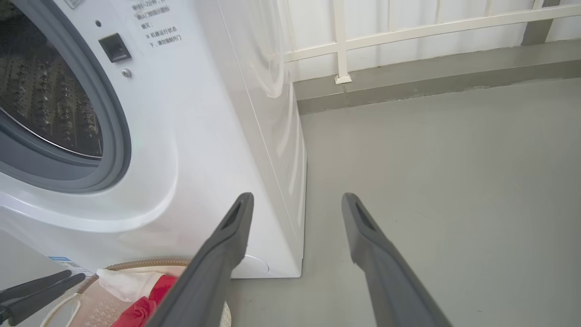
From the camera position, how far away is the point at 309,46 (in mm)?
1008

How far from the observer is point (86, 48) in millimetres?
205

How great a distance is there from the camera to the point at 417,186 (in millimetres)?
601

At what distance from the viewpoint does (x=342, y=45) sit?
38.09 inches

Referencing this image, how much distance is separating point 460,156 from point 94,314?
97.8 centimetres

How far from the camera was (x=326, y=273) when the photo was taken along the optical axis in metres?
0.48

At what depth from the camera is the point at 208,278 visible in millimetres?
66

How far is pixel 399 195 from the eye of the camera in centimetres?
59.1

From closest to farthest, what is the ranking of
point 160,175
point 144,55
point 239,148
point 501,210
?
point 144,55 < point 239,148 < point 160,175 < point 501,210

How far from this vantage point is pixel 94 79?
0.22m

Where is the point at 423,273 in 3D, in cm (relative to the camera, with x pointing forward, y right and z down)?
(43.6, 26.6, 18.0)

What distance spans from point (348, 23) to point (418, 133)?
0.57 metres

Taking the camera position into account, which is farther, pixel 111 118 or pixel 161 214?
pixel 161 214

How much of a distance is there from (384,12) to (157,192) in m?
1.09

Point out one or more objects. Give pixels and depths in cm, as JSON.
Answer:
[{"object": "grey rubber drum seal", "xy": [115, 150], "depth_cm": 28.4}, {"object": "dark perforated drum", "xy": [46, 104], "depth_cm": 49.0}]

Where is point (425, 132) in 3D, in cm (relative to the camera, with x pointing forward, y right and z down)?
(76.9, 47.2, -17.4)

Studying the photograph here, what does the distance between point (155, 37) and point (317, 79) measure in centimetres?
107.4

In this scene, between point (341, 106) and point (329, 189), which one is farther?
point (341, 106)
